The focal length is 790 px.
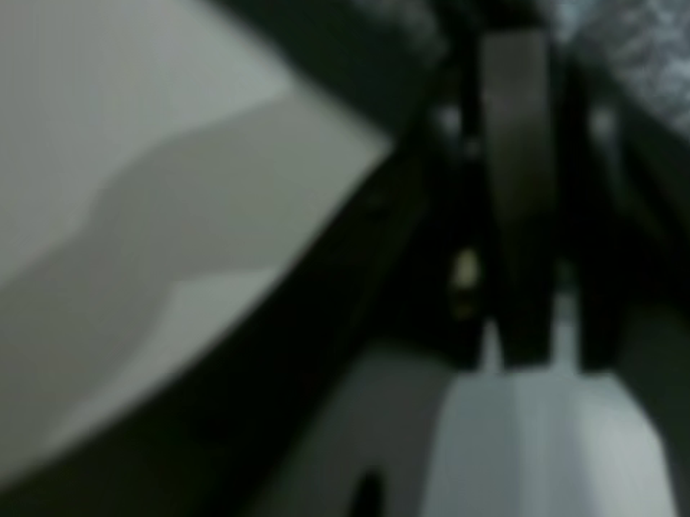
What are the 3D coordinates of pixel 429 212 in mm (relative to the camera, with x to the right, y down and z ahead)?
(9, -5, 87)

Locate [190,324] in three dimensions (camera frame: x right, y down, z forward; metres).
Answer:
(-0.023, 0.010, 0.137)

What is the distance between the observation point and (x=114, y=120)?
13.1 cm

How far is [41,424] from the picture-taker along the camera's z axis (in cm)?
13.7

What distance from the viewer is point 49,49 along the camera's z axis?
12.8cm

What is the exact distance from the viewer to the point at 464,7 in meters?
0.117

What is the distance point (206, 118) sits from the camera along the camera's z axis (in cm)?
13.2

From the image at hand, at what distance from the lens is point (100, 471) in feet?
0.195

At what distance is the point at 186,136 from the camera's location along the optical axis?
13.2 cm

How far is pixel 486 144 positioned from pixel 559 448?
0.068 metres

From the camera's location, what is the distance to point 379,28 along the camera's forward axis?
12.2 centimetres

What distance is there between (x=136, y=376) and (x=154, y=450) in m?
0.079

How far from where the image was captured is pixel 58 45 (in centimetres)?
12.8

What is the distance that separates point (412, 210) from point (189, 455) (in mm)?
35

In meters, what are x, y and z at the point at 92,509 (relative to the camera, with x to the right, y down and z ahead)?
(-0.015, 0.015, 0.057)

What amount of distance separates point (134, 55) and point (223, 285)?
0.038 metres
